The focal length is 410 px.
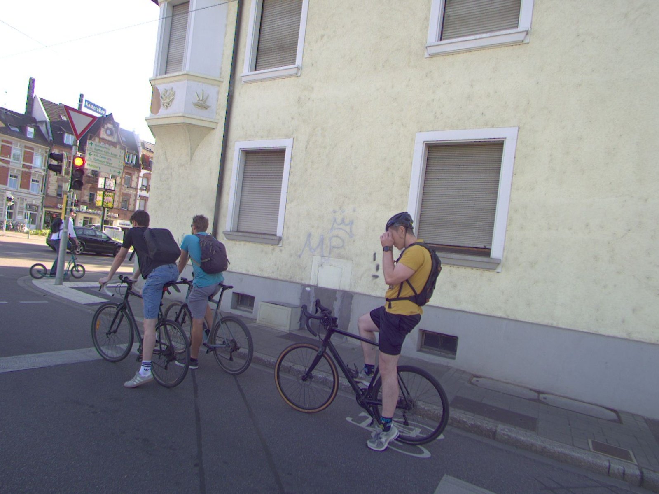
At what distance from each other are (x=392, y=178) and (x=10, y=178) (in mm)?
59214

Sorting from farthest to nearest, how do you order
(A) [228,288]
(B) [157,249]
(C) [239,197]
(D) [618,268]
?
(C) [239,197], (D) [618,268], (A) [228,288], (B) [157,249]

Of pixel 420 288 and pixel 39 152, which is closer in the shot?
pixel 420 288

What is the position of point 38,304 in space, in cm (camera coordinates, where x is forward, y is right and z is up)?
(742, -557, -105)

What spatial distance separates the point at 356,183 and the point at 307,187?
104cm

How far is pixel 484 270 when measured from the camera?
6.34m

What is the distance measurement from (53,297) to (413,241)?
8151 mm

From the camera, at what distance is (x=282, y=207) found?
319 inches

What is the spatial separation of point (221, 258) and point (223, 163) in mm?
4495

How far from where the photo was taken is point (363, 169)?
739 centimetres

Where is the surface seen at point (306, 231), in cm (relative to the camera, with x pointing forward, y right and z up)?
(788, -46, 29)

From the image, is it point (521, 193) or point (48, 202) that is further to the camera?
point (48, 202)

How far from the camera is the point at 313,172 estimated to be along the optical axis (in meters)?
7.86

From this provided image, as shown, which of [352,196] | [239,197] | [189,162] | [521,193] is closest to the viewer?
[521,193]

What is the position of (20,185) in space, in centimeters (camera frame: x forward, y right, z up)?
(5000, -3954, 760)

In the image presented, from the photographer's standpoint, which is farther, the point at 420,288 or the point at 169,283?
the point at 169,283

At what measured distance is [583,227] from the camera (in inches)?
229

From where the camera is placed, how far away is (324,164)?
25.5 feet

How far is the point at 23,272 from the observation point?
11331 mm

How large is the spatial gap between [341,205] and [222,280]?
10.3 feet

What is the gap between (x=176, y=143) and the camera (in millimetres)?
9596

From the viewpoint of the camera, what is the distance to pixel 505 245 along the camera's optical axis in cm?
622

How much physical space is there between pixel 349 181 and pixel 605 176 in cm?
379
